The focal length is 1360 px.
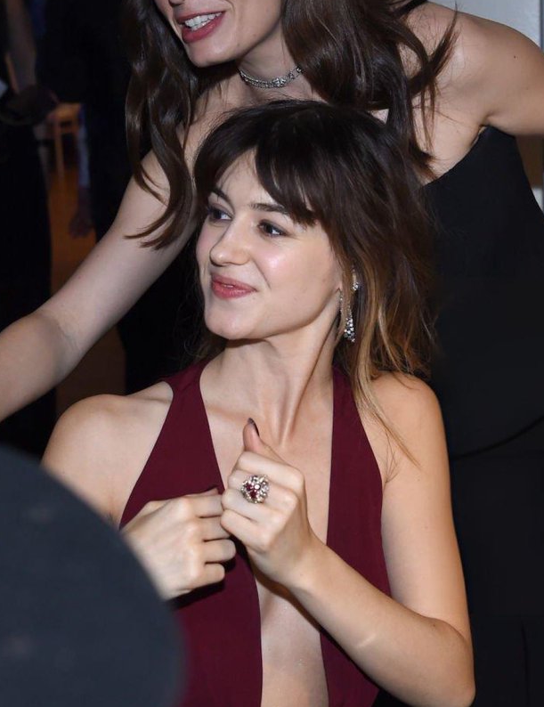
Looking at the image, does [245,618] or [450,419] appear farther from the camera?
[450,419]

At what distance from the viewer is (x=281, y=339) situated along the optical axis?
177 centimetres

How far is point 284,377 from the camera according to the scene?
1.80m

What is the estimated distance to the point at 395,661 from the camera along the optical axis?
1550 millimetres

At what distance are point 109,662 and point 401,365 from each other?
1.62 meters

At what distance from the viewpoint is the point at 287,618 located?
1.68m

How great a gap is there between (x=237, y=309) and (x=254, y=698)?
467mm

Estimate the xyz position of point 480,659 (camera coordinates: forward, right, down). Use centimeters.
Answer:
(204, 31, 46)

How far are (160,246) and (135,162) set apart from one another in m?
0.14

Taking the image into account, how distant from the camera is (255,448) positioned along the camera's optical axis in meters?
1.40

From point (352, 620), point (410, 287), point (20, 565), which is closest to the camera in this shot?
point (20, 565)

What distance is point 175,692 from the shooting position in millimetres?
270

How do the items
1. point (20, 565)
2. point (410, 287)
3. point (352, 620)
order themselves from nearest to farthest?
point (20, 565)
point (352, 620)
point (410, 287)

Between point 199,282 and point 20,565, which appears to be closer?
point 20,565

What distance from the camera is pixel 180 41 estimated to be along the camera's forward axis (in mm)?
2009

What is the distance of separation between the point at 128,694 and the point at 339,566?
4.04ft

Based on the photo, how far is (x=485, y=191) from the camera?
76.4 inches

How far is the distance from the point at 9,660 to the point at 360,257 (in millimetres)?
1496

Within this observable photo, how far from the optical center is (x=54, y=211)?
11060mm

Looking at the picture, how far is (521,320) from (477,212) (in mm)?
177

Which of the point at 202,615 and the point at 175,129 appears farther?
the point at 175,129

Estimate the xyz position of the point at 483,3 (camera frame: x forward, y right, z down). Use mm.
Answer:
(2319, 363, -601)

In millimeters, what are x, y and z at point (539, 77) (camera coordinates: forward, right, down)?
(1919, 378, -390)
